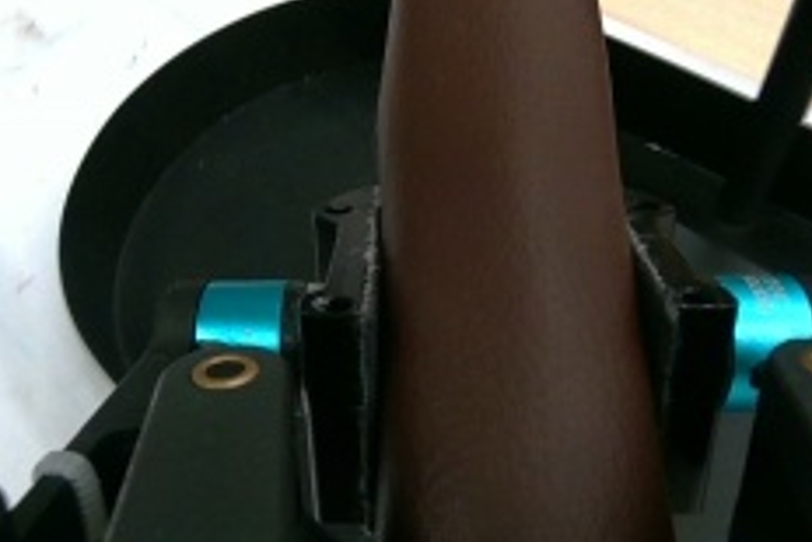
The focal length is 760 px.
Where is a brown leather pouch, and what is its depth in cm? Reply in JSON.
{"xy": [526, 529], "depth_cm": 7.8}
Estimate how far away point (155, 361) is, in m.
0.086
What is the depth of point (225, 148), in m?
0.238
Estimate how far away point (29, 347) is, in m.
0.205
